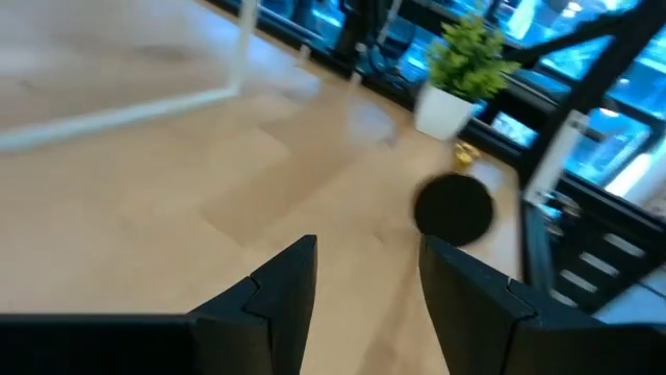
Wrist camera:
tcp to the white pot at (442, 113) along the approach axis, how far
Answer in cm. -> The white pot at (442, 113): 39.2 centimeters.
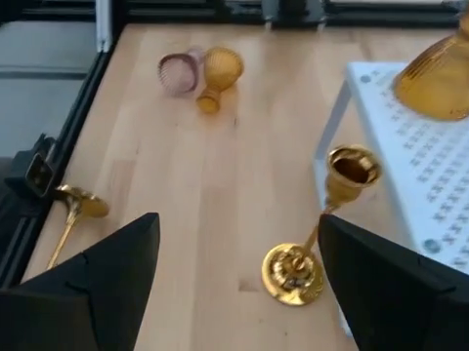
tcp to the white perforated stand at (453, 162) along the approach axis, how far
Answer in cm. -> The white perforated stand at (453, 162): 13.2 centimeters.
